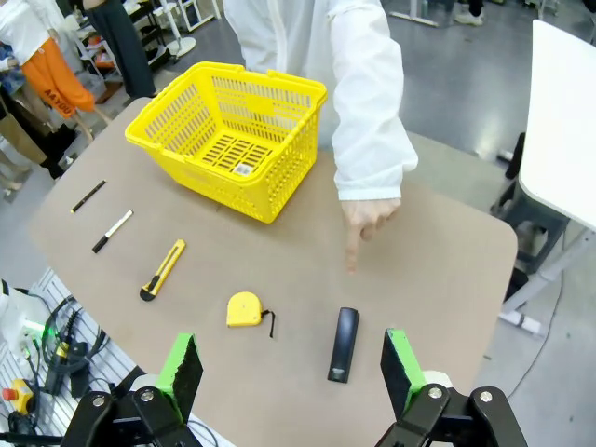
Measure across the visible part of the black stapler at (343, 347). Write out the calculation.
Actual size ~ 11.9 cm
Endpoints: (337, 382), (350, 308)
Size in the image = sqrt((350 - 337)**2 + (382 - 308)**2) = 75 px
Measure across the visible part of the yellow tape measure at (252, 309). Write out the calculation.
Actual size ~ 5.6 cm
Endpoints: (248, 326), (256, 295)
Size in the image = sqrt((256 - 248)**2 + (326 - 295)**2) = 32 px
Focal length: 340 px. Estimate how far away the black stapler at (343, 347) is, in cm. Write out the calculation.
Depth = focal length * actual size / size in the image = 340 * 11.9 / 75 = 53.9 cm
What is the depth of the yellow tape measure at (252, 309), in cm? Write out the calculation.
Depth = focal length * actual size / size in the image = 340 * 5.6 / 32 = 59.5 cm
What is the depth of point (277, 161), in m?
0.518
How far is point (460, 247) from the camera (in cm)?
55.0
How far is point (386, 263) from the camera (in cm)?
58.3
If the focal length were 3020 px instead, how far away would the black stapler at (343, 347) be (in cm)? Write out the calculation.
Depth = focal length * actual size / size in the image = 3020 * 11.9 / 75 = 479.2 cm
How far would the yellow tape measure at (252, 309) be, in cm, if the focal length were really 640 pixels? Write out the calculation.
Depth = focal length * actual size / size in the image = 640 * 5.6 / 32 = 112.0 cm
